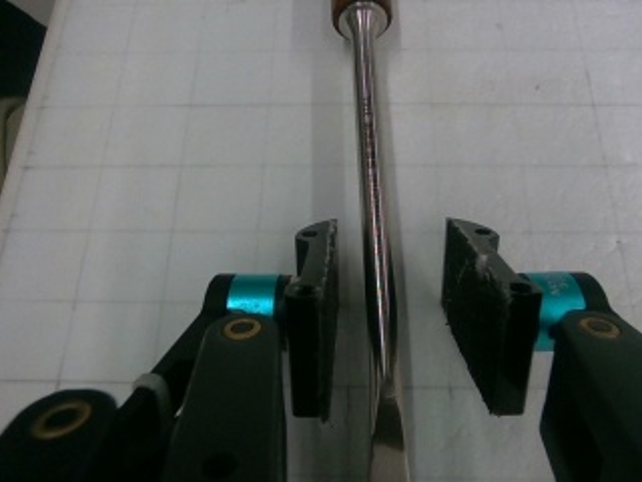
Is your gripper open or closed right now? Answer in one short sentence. My gripper is open.
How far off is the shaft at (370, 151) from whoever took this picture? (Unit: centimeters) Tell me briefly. 11.9 cm, roughly.
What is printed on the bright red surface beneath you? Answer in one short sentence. The surface isn't red; it is whitish with faint grid lines.
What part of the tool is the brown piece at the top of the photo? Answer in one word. Handle
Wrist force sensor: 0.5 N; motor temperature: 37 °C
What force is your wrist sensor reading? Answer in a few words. 0.5 N
